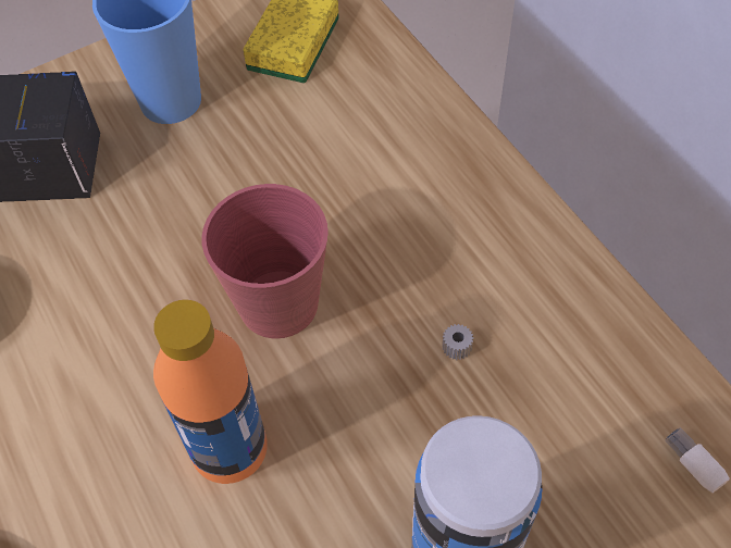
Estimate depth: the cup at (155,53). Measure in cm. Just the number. 70.8
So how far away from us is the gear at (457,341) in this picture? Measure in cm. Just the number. 66.7
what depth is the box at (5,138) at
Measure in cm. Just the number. 68.4
